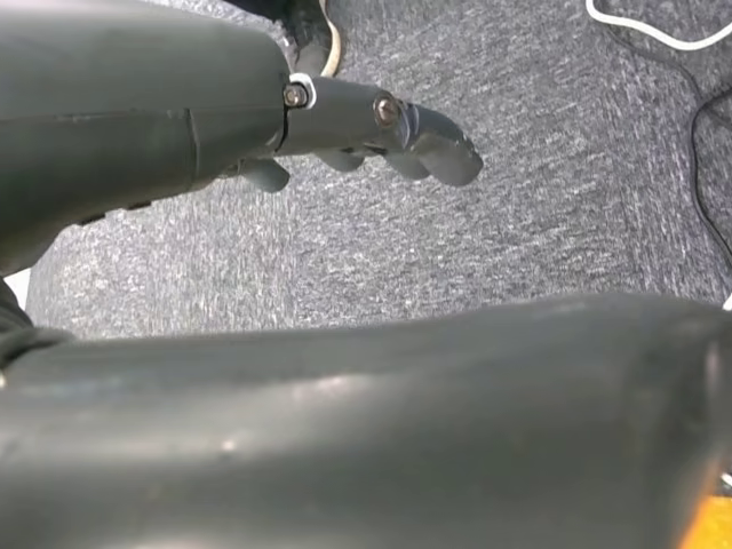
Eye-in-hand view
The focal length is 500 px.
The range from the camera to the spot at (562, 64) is 300 mm.
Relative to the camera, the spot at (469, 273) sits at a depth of 306 mm.
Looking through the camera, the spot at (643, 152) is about 275 mm away.
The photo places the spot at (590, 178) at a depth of 285 mm.
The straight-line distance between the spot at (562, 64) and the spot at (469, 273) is 134 mm.
